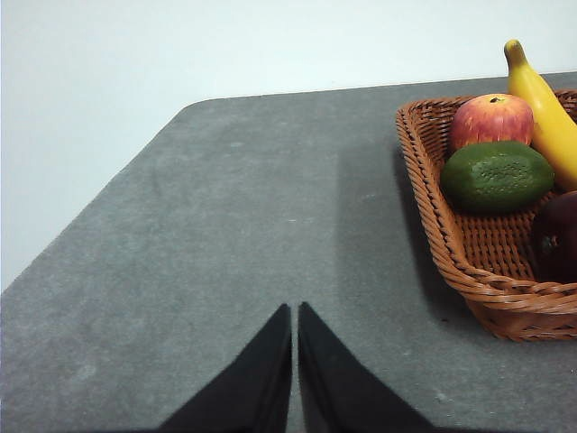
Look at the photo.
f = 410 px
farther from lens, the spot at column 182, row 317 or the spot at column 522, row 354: the spot at column 182, row 317
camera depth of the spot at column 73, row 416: 254 millimeters
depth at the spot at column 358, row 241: 370 millimeters
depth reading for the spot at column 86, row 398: 264 millimeters
